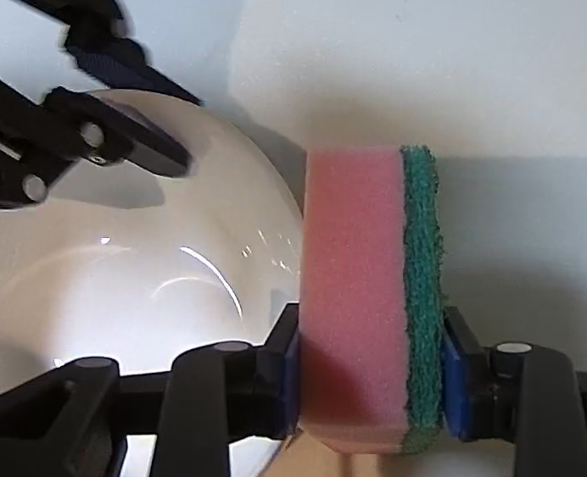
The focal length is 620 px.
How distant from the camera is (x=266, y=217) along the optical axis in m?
0.22

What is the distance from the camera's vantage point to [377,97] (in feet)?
0.94

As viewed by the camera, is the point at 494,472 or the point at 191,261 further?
the point at 191,261

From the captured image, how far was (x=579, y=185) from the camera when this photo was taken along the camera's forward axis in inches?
10.25

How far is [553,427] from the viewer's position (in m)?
0.07

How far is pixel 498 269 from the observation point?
0.25m

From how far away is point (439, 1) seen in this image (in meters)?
0.30

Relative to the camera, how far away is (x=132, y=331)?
0.26 metres

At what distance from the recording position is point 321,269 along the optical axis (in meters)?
0.13

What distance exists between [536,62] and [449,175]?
0.258 ft

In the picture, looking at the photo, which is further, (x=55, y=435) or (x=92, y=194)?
(x=92, y=194)

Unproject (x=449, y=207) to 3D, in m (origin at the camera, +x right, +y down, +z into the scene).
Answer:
(0.067, -0.013, 0.265)

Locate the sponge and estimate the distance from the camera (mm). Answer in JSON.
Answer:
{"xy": [369, 282], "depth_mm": 127}

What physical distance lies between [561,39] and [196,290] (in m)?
0.21

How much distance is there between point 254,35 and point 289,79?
0.03 metres

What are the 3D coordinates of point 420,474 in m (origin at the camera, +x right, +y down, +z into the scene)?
(0.043, 0.085, 0.211)

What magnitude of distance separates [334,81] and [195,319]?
129 mm

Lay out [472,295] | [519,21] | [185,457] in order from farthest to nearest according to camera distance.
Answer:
[519,21]
[472,295]
[185,457]
